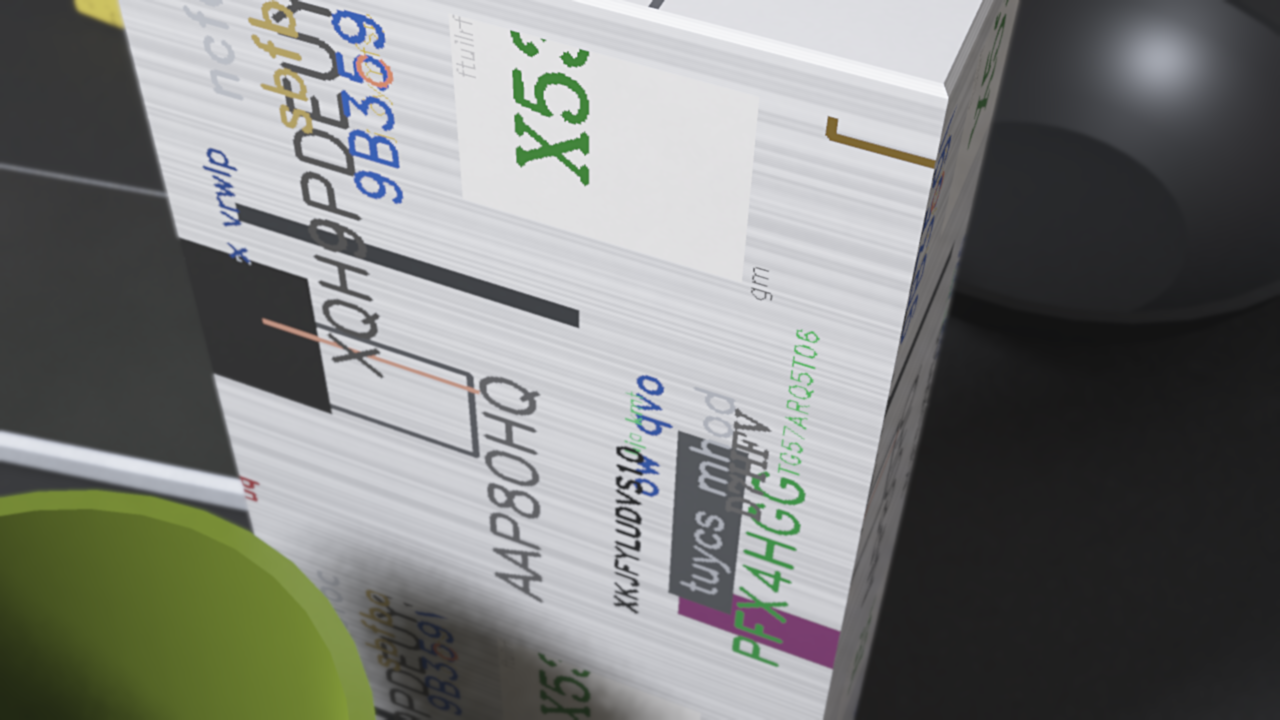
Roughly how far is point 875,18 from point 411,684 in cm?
14.9

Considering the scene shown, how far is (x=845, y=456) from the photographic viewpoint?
0.18 metres

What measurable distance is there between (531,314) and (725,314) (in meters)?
0.03

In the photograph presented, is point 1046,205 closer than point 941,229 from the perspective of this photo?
No

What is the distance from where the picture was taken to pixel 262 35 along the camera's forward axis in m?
0.17

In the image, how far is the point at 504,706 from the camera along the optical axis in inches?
9.82

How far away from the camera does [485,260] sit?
0.18 meters

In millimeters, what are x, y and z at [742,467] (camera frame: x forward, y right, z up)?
(186, 12, -12)

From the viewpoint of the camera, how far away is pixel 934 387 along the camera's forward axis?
1.115 feet

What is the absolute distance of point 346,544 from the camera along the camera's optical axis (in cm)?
23.4

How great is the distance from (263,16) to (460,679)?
0.12 metres

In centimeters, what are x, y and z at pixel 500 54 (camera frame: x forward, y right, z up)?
(15.7, -1.4, 3.0)

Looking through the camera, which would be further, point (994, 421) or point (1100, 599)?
point (994, 421)

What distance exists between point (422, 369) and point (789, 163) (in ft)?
0.21

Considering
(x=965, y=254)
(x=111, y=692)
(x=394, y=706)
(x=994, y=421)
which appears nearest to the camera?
(x=111, y=692)

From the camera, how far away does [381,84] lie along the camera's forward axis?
0.17m

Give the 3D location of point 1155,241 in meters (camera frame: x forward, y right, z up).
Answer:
(0.366, 0.117, 0.027)

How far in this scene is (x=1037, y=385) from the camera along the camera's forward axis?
1.118 feet

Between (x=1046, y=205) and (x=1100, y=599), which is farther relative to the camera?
(x=1046, y=205)

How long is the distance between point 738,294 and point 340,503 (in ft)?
0.28

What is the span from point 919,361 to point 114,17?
0.29m

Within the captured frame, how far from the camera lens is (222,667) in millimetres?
216

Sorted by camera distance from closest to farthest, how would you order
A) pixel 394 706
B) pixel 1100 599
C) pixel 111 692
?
pixel 111 692, pixel 394 706, pixel 1100 599
